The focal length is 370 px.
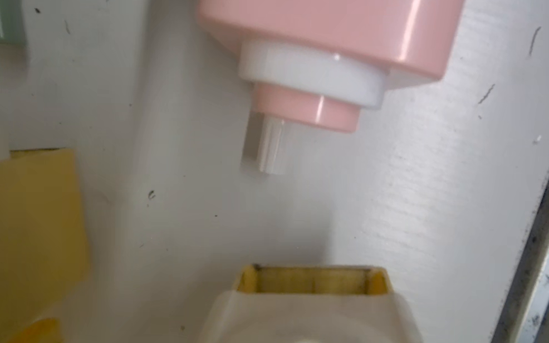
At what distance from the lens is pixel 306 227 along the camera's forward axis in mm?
152

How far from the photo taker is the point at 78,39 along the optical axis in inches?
5.77

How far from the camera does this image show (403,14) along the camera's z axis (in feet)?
0.228

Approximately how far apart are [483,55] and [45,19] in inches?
6.49

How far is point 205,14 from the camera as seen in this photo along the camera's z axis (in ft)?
0.245

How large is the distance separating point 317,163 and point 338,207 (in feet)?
0.062

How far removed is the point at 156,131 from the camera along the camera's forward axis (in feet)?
0.491

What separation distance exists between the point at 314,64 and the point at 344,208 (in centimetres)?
8.6

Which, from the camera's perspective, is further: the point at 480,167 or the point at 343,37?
the point at 480,167

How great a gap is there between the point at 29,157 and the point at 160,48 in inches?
2.19

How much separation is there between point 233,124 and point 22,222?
74mm

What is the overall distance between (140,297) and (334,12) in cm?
13.6

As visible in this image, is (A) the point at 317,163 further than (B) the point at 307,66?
Yes

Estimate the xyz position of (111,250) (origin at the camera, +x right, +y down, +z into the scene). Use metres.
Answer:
(-0.065, 0.031, 0.157)

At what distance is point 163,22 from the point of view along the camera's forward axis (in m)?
0.144

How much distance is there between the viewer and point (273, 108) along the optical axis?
0.272ft

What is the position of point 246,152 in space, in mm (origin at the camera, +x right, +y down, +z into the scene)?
(-10, -7, 149)

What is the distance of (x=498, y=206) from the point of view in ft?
0.487

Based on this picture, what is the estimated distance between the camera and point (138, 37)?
0.145 m

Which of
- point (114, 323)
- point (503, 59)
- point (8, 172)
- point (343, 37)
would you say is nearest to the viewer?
point (343, 37)

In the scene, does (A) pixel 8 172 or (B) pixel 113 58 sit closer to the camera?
(A) pixel 8 172

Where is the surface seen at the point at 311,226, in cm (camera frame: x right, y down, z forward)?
(1.6, 2.2, 15.2)

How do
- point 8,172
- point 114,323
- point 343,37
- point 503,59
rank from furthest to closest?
point 114,323, point 503,59, point 8,172, point 343,37
